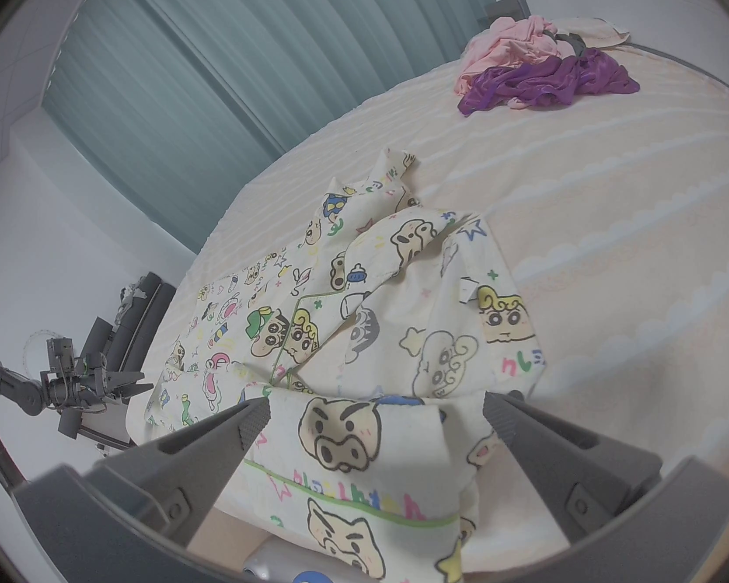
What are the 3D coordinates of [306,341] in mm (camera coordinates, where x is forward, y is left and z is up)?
(197, 52, -45)

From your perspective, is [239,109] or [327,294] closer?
[327,294]

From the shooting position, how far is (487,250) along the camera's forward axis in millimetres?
152

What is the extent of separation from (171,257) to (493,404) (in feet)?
8.87

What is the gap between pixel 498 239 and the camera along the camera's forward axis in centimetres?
16.3

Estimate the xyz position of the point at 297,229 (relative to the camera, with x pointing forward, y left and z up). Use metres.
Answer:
(0.378, 0.117, 0.107)

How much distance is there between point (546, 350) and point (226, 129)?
1.93 m

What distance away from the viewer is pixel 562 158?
16.5cm

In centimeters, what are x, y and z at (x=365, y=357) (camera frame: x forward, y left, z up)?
(15.2, -0.1, -4.5)

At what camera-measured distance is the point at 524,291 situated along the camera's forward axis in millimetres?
131

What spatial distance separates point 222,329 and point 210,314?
9.0 centimetres

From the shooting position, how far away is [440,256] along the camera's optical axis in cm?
18.1

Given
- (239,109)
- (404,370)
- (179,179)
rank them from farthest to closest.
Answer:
(179,179), (239,109), (404,370)

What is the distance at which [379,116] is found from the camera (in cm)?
58.9

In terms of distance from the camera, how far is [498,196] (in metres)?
0.19

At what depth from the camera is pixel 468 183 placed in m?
0.22

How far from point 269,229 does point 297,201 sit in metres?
0.09

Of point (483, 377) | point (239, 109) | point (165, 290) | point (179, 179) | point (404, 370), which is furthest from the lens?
point (165, 290)

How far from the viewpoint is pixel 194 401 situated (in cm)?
24.0

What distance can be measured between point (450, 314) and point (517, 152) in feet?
0.73

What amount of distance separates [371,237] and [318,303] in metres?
0.08

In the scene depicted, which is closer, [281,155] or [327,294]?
[327,294]

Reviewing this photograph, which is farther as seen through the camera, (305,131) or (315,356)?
(305,131)
